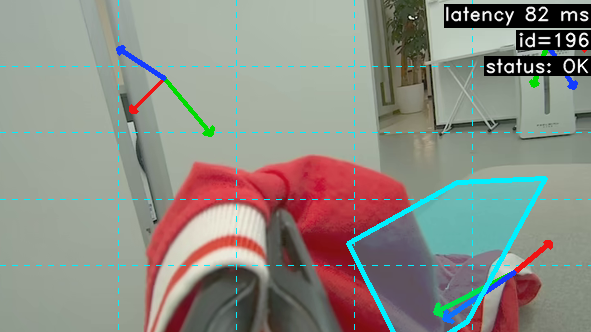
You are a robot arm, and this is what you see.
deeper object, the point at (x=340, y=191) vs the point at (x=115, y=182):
the point at (x=115, y=182)
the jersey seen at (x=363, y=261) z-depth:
4.0 in
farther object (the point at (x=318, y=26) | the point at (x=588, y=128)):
the point at (x=588, y=128)
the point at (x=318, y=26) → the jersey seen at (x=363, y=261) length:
45.3 in
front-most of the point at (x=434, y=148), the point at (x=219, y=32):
the point at (x=219, y=32)
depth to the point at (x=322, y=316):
2.7 in
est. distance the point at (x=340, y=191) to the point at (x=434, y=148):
137.6 in
